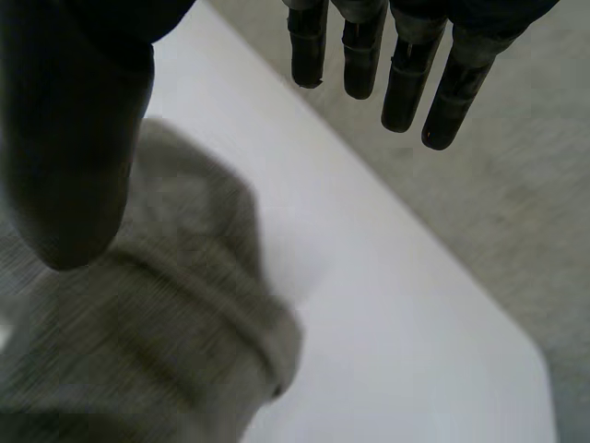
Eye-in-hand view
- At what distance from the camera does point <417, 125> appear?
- ~64.8 centimetres.
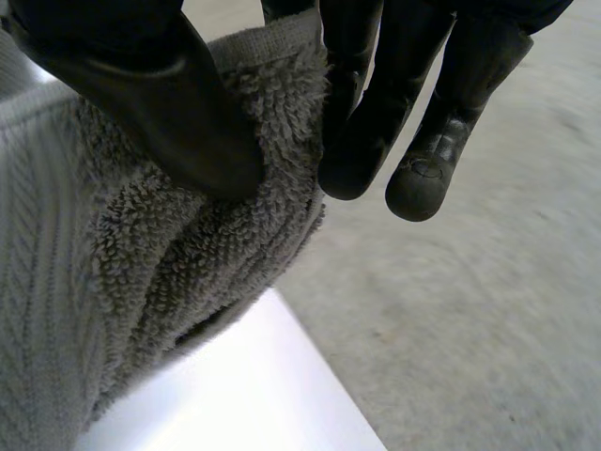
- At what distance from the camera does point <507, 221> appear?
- ~60.8 centimetres.
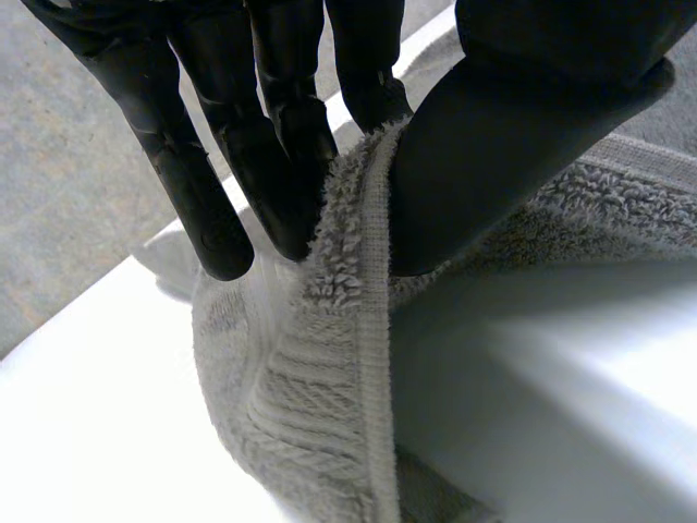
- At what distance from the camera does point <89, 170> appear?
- ~57.9 centimetres.
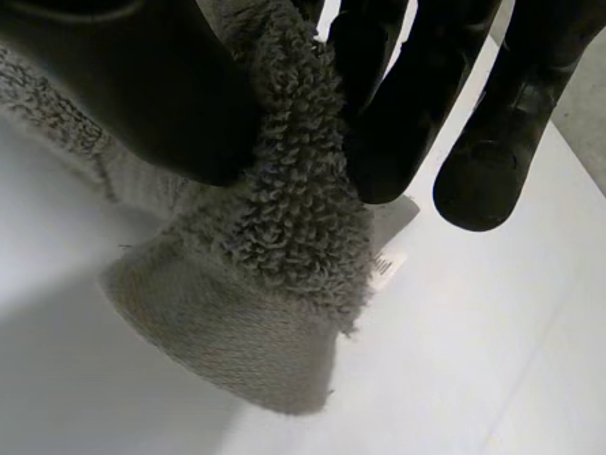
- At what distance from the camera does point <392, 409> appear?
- ~30.9 centimetres.
